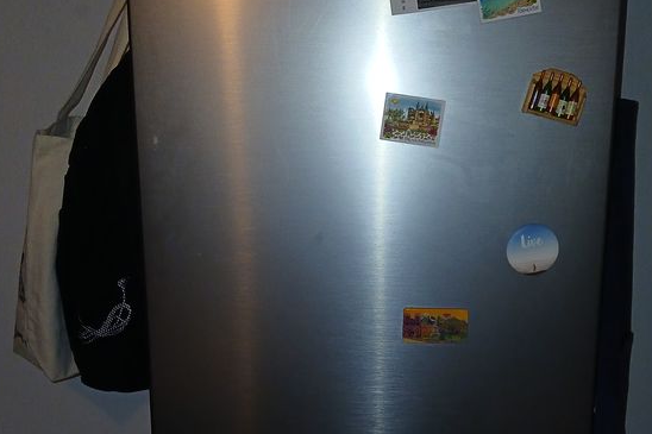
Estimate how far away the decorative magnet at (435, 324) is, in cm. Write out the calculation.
Opposite edges: (402, 325), (468, 326)
Actual size: about 8.1 cm
Apparent size = sqrt((468 - 402)^2 + (326 - 325)^2) = 66 px
Focal length: about 930 px
Depth = focal length * actual size / apparent size = 930 * 8.1 / 66 = 114.1 cm
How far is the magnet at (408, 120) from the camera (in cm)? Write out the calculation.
Opposite edges: (382, 116), (442, 124)
Actual size: about 6.9 cm
Apparent size = sqrt((442 - 382)^2 + (124 - 116)^2) = 61 px
Depth = focal length * actual size / apparent size = 930 * 6.9 / 61 = 105.2 cm
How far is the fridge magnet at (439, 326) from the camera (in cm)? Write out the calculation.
Opposite edges: (402, 325), (468, 326)
Actual size: about 8.1 cm
Apparent size = sqrt((468 - 402)^2 + (326 - 325)^2) = 66 px
Depth = focal length * actual size / apparent size = 930 * 8.1 / 66 = 114.1 cm
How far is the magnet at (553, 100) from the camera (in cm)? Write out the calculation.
Opposite edges: (527, 88), (585, 102)
Actual size: about 6.8 cm
Apparent size = sqrt((585 - 527)^2 + (102 - 88)^2) = 60 px
Depth = focal length * actual size / apparent size = 930 * 6.8 / 60 = 105.4 cm
